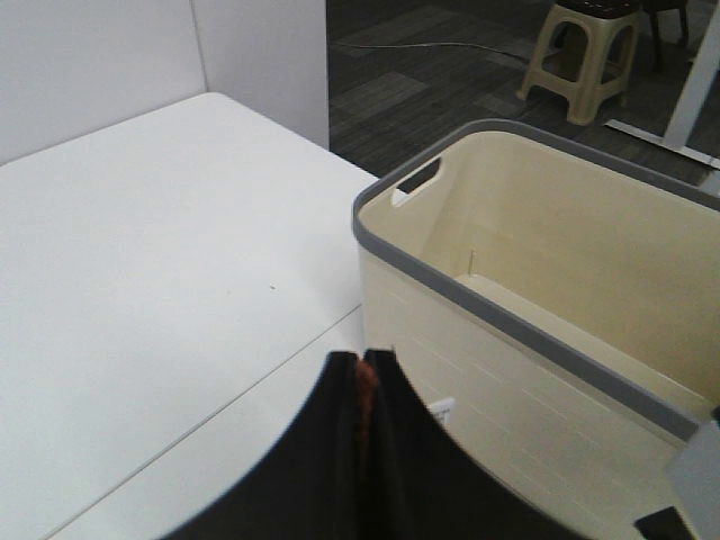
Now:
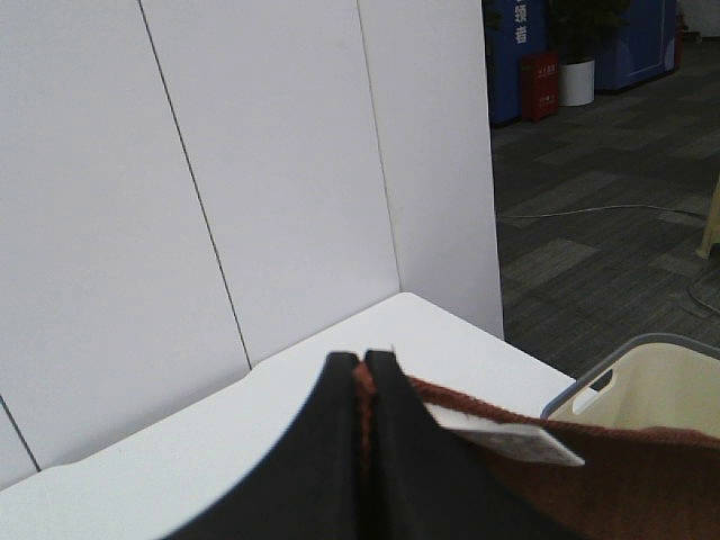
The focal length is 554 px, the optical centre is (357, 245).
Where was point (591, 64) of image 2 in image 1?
out of view
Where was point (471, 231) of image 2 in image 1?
[298, 29]
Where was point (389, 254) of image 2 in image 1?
[191, 40]
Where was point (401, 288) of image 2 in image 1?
[207, 86]
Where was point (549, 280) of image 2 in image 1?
[379, 113]
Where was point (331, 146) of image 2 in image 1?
out of view
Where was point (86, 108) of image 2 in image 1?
out of view
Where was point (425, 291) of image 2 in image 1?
[239, 97]
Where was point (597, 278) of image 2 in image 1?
[425, 113]
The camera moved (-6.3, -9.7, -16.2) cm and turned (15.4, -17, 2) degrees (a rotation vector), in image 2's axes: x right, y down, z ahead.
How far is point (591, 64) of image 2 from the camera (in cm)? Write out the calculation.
Same point in image 1: out of view, so can't triangulate
Depth: about 502.5 cm
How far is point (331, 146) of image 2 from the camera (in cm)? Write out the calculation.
Same point in image 1: out of view, so can't triangulate
Depth: about 112.5 cm
